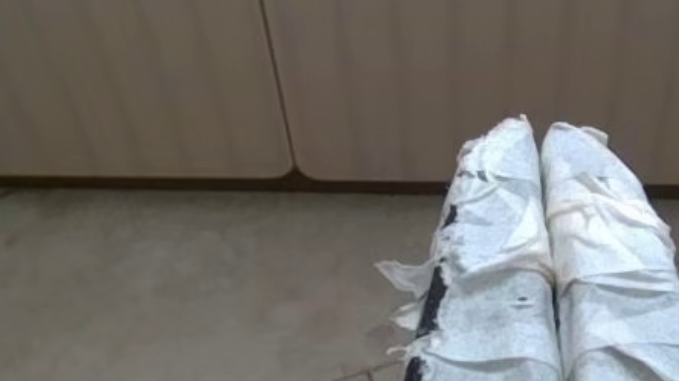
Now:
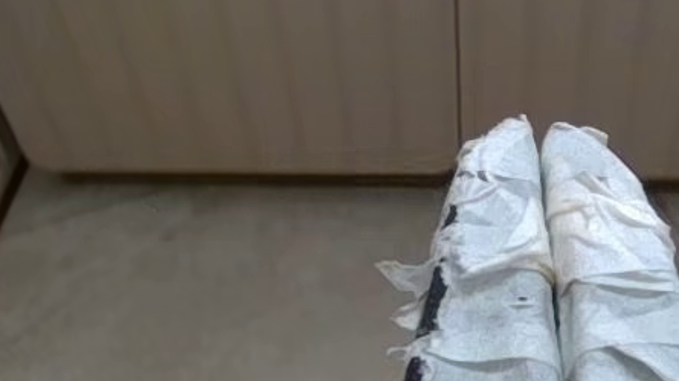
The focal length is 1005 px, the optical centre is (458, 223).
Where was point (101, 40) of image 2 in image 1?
out of view
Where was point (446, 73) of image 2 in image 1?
[266, 78]
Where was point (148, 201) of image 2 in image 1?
out of view
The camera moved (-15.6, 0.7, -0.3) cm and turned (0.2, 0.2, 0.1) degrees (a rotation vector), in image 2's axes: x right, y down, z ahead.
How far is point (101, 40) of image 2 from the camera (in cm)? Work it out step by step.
Match in image 1: out of view, so can't triangulate
Depth by eye: about 84.2 cm
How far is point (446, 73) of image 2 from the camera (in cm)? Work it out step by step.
Match in image 1: (266, 78)
Lens distortion: small
With the camera's turn undone = (266, 78) rotated by (-0.2, -0.2, -0.1) degrees = (262, 82)
Disparity in x = 262 - 446 = -184 px
Pixels from centre = 262 - 458 = -196 px
Depth = (focal length * move right - pixels from centre * move ahead) / disparity = (1005 * (-15.6) - (-196) * (-0.3)) / (-184) = (-15678 - 58.8) / (-184) = -15736.8 / (-184) = 85.5 cm
